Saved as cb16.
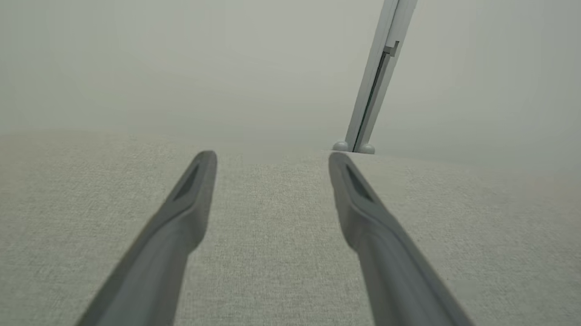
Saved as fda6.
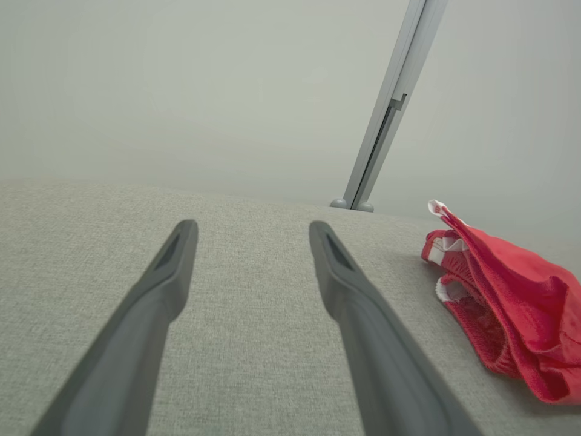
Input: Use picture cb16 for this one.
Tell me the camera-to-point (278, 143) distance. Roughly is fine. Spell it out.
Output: seventy-six centimetres
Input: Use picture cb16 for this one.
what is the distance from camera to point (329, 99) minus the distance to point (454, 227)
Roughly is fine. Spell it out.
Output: thirty-eight centimetres
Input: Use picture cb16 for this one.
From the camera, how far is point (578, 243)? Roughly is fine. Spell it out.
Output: thirty-three centimetres
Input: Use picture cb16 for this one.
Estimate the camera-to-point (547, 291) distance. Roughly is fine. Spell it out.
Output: twenty-six centimetres
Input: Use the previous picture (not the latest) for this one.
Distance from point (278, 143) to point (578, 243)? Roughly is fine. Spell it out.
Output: fifty-seven centimetres
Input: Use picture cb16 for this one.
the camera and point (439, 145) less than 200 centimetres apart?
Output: yes
